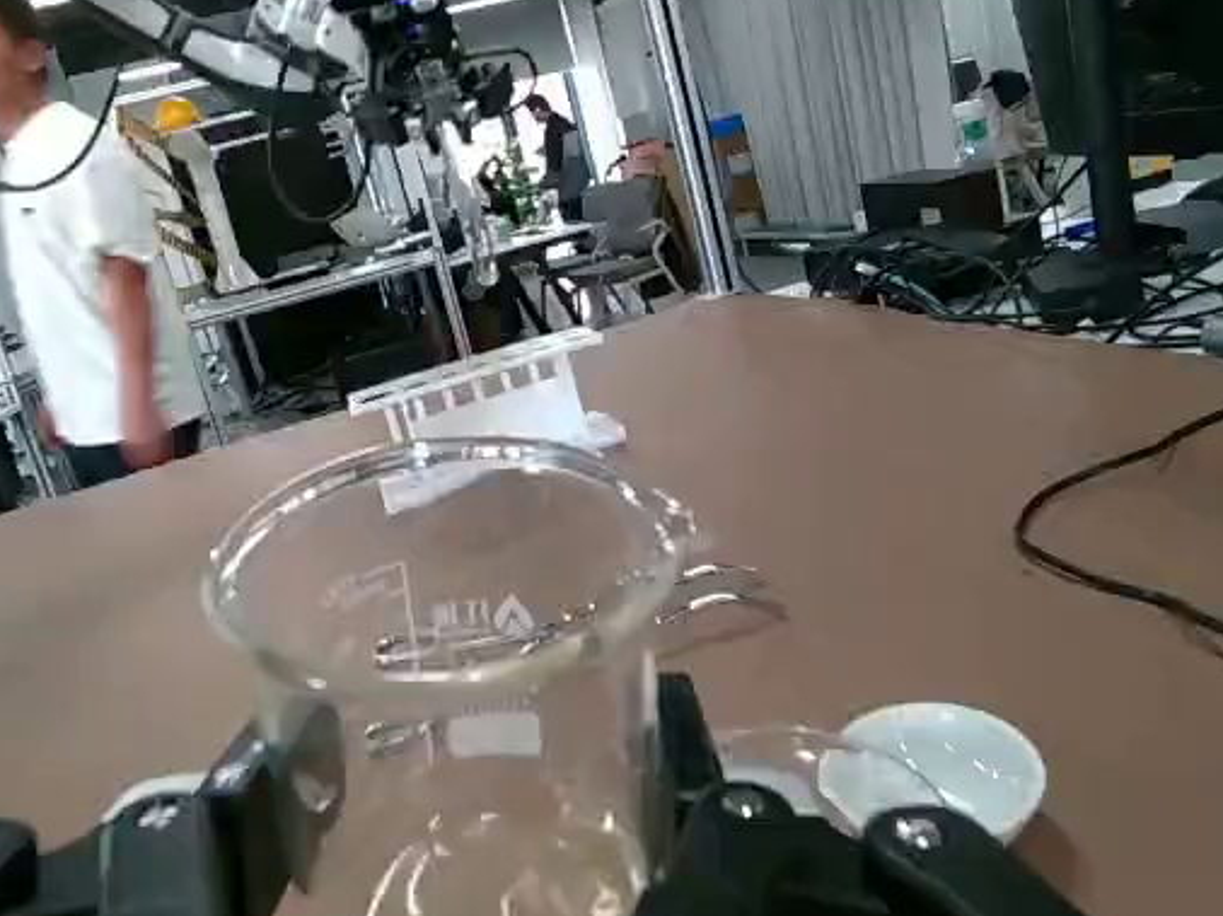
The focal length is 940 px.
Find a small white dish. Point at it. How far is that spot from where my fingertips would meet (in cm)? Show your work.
Where the fingertips would meet: at (490, 704), depth ≈ 15.6 cm
Small white dish: at (965, 752), depth ≈ 31.0 cm
Forward = object depth − fingertip depth = 31.0 − 15.6 = 15.4 cm
Right of the fingertips ≈ 15.0 cm
Down from the fingertips ≈ 7.1 cm
Total distance = √(forward² + right² + down²) = √(15.4² + 15.0² + 7.1²) = 22.6 cm
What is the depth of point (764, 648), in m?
0.443
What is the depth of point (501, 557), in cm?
14.9
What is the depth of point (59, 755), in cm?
52.1
